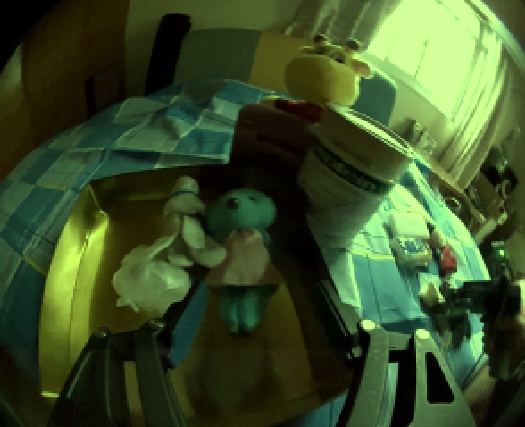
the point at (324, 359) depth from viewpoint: 16cm
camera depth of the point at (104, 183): 21cm
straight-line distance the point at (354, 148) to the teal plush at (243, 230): 14cm
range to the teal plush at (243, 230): 20cm
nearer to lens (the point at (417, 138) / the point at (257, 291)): The point at (257, 291)
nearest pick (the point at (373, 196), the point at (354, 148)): The point at (354, 148)
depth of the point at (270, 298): 19cm
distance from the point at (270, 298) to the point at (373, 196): 16cm
